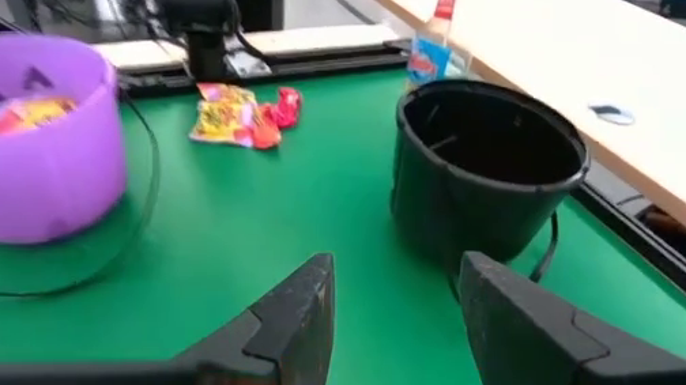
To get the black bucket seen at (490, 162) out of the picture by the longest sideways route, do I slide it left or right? Left
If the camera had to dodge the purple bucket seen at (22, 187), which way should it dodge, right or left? Right
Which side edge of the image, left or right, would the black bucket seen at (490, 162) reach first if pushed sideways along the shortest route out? Right
